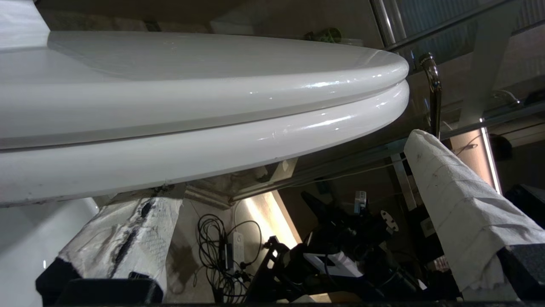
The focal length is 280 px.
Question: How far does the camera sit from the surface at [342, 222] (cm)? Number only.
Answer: 62.0

